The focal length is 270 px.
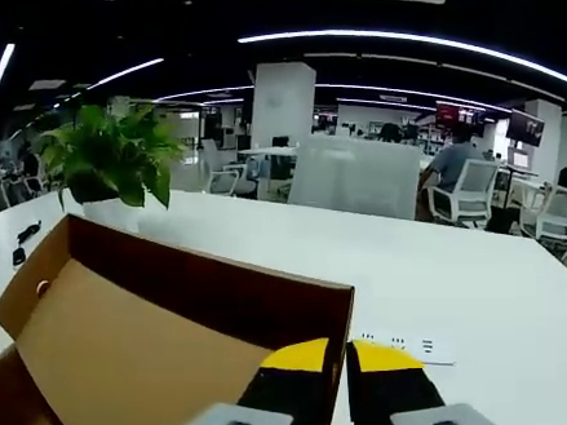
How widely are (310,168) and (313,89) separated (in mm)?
4620

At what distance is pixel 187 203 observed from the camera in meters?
0.955

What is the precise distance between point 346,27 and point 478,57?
2.211 meters

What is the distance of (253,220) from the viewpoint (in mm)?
796

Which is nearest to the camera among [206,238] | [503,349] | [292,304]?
[292,304]

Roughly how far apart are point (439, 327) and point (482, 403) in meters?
0.153

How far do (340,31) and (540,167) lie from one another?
4.438 metres

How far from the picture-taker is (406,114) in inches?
173.90

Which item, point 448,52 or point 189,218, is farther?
point 448,52

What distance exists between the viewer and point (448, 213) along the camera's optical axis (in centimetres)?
205.2

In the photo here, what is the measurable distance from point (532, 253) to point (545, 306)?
12.78 inches

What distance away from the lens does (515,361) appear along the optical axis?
228 millimetres

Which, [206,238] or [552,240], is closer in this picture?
[206,238]

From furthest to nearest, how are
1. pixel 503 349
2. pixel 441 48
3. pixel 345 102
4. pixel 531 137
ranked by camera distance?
pixel 345 102 > pixel 441 48 > pixel 531 137 > pixel 503 349

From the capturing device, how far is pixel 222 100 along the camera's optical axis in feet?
17.469

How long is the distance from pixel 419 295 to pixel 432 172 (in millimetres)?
2134

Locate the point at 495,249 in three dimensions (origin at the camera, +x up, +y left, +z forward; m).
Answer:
(-0.105, -0.582, 0.584)

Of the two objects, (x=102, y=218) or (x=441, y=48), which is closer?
(x=102, y=218)

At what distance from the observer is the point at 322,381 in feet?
0.246

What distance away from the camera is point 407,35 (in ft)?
9.288

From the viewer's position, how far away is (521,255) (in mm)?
542

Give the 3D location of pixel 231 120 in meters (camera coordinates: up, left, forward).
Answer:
(1.908, 1.127, 5.439)

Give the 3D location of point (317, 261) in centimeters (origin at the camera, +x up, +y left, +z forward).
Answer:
(-10.2, -6.9, 55.5)
